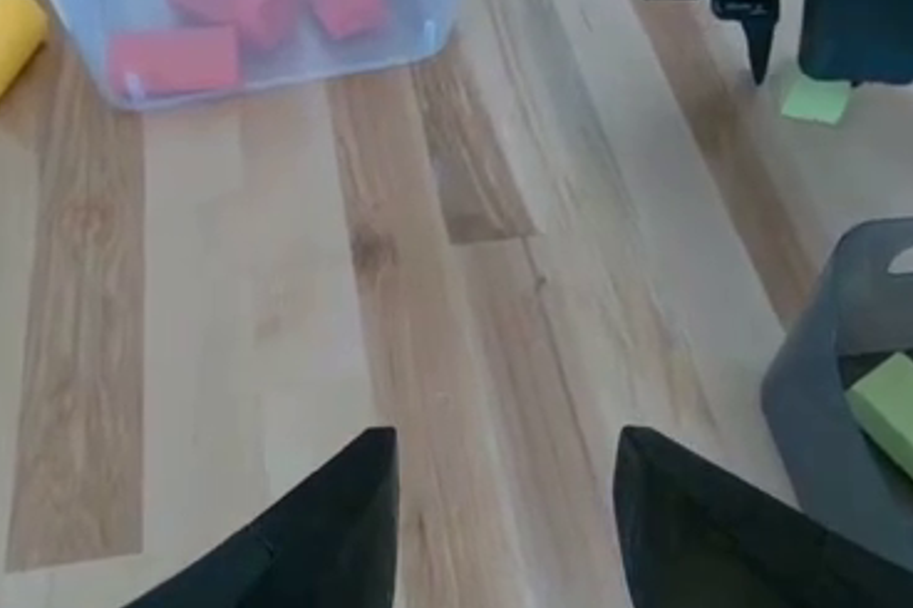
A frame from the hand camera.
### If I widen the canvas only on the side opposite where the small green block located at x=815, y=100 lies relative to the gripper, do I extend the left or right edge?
left

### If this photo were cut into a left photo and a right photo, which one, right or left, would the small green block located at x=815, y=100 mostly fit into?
right

